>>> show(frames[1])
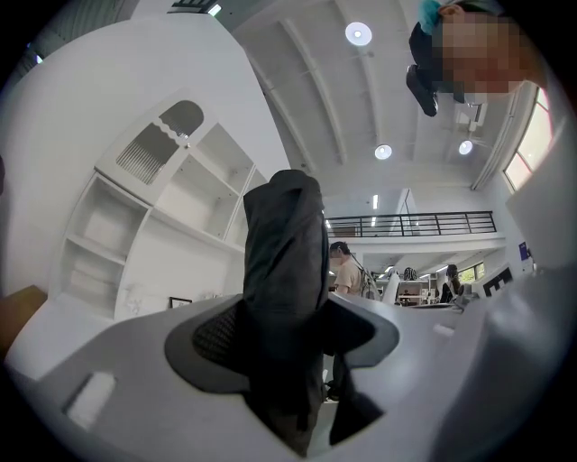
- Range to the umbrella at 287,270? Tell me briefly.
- Somewhere near 8.6 centimetres.
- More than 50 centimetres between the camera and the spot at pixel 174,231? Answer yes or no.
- Yes
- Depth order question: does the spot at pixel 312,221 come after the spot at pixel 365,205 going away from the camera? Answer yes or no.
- No
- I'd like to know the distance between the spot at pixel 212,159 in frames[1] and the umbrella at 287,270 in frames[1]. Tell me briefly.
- Close to 112.0 centimetres.
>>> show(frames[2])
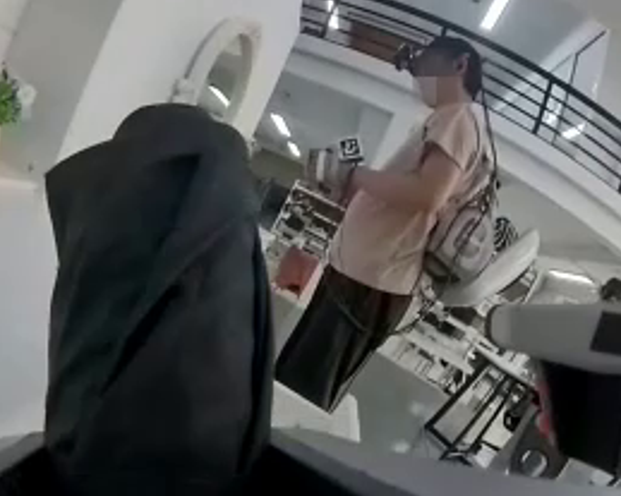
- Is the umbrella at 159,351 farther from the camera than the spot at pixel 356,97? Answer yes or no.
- No
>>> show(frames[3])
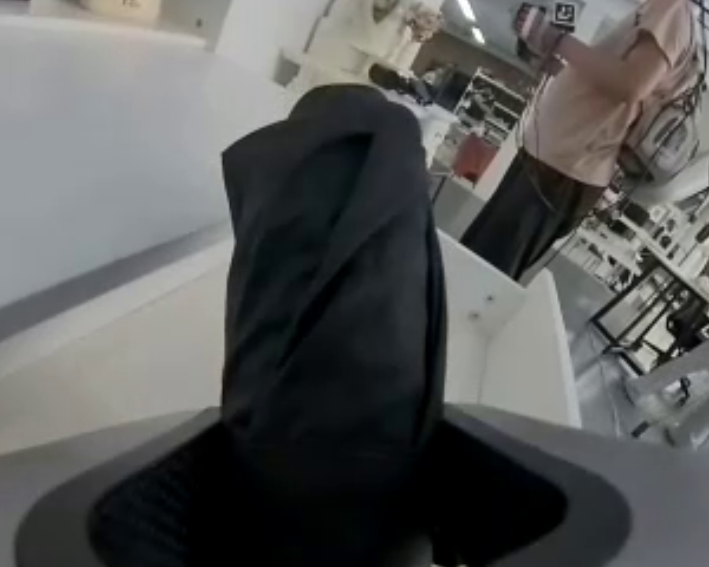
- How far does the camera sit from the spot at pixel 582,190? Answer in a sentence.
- The depth is 91.0 centimetres.
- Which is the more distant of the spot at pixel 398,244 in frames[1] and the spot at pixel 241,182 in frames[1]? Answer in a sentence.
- The spot at pixel 398,244 in frames[1] is the more distant one.
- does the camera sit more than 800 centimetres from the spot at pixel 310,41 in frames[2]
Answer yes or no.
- No
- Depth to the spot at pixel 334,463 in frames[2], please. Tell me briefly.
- Estimated at 8.9 centimetres.
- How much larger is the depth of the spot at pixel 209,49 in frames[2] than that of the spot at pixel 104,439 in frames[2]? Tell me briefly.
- About 118.3 centimetres.
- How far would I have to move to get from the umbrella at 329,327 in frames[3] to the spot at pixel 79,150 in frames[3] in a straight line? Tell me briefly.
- Just about 18.3 centimetres.
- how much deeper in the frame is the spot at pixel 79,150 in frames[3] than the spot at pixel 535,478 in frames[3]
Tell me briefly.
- Something like 8.8 centimetres.
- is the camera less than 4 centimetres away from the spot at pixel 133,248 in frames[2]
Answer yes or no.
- No
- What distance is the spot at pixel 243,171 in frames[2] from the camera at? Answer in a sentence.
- It's 11.5 centimetres away.
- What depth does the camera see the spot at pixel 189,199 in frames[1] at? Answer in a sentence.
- It's 76.2 centimetres away.
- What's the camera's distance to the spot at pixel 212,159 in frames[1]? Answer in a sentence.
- Its depth is about 89.2 centimetres.
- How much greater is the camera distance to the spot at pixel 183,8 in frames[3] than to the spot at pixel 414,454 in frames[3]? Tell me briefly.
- Approximately 36.2 centimetres.
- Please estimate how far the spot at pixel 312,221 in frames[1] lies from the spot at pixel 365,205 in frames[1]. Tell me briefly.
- About 686.5 centimetres, straight-line.
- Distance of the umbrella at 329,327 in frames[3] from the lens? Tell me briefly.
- Somewhere near 9.0 centimetres.
